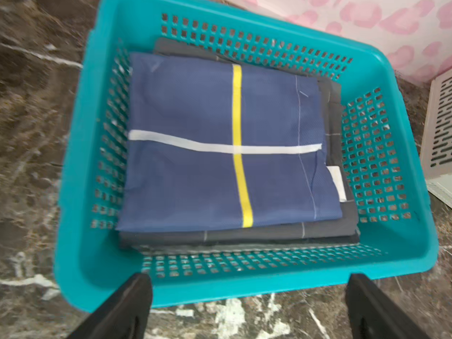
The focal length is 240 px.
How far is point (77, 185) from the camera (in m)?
0.164
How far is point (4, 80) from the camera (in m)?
0.264
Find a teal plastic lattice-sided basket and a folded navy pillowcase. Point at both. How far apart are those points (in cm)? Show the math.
Teal plastic lattice-sided basket: pixel (77, 165), depth ≈ 16.7 cm
Folded navy pillowcase: pixel (179, 181), depth ≈ 20.8 cm
Difference in the image plane ≈ 6.1 cm
Depth difference = 20.8 - 16.7 = 4.1 cm
Distance = √(difference in the image plane² + depth difference²) = √(6.1² + 4.1²) = 7.3 cm
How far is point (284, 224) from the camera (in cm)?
23.9
